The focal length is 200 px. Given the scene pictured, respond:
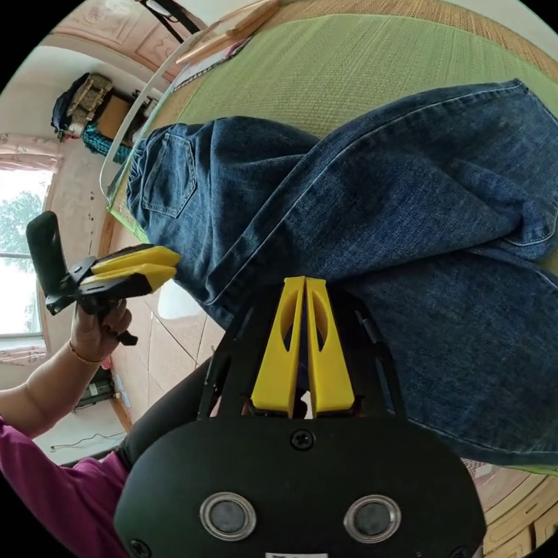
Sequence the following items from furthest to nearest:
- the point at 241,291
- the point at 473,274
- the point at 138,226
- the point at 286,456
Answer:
the point at 138,226, the point at 241,291, the point at 473,274, the point at 286,456

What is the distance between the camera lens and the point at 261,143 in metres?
0.211

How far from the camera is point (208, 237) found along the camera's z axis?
318 mm

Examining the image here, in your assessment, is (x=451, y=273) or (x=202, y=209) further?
(x=202, y=209)

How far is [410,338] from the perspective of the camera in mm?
179

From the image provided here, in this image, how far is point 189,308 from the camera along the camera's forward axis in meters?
1.190

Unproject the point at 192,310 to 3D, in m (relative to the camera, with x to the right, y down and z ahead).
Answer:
(-0.537, 0.187, 1.173)

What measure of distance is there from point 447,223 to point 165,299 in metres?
1.579

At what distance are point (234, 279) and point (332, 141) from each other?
19.6 cm

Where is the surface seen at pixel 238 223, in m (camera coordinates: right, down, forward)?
(-0.051, -0.068, 0.240)

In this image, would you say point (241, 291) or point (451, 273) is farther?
point (241, 291)

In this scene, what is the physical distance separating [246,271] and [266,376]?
7.58 inches

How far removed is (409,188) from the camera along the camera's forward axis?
152mm

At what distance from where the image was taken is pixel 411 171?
0.147 metres

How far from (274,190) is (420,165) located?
0.155 m

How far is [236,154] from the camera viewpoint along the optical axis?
0.702 ft

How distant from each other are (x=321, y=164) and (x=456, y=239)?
150 mm

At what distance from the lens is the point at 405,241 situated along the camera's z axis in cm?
16.3

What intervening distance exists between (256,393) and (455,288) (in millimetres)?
214

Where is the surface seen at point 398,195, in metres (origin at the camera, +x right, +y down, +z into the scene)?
(0.111, -0.081, 0.158)

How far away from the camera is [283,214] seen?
8.17 inches

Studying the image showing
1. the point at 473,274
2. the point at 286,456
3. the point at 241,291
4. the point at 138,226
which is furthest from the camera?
the point at 138,226

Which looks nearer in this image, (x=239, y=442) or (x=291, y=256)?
(x=239, y=442)
